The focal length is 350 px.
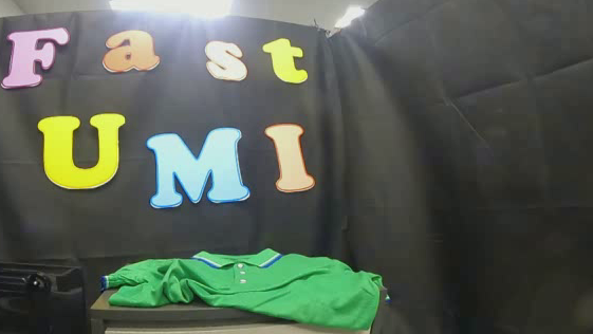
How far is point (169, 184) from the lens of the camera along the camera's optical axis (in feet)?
3.787

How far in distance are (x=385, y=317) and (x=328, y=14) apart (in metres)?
3.252

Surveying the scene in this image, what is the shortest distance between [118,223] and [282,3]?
290.3cm

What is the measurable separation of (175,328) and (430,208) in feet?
3.024

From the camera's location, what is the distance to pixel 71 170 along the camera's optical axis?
101.3 centimetres

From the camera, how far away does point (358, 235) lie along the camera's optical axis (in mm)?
1264

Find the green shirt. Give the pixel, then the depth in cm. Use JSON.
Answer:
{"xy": [256, 288], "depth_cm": 44.5}

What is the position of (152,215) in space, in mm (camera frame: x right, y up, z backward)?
(-491, -190, -1108)

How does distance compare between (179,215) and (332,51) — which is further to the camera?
(332,51)

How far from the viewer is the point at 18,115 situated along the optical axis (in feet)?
3.099

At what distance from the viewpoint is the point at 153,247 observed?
1079 millimetres

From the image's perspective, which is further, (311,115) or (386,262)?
(311,115)

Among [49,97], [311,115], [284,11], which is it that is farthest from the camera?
[284,11]

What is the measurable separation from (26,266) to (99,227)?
0.548m

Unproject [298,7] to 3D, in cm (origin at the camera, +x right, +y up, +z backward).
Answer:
(16.9, 178.7, -313.8)

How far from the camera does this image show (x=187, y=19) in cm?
135.3

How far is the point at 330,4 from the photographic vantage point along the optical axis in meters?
3.129

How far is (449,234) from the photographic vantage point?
3.261ft
